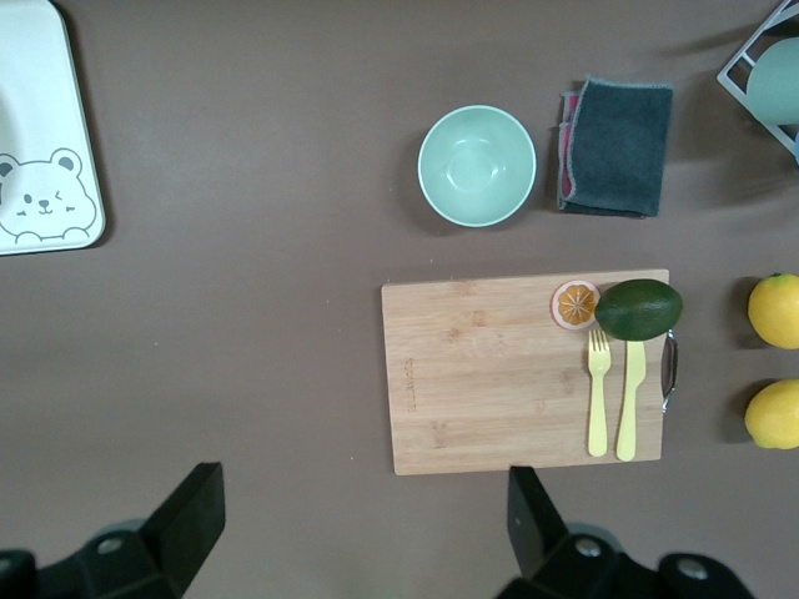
- end effector to the cutting board seen at 490,381 axial: 40 centimeters
- camera range to the green bowl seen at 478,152: 52 centimeters
- claw alignment to the green bowl: right: 10 centimeters, up: 18 centimeters
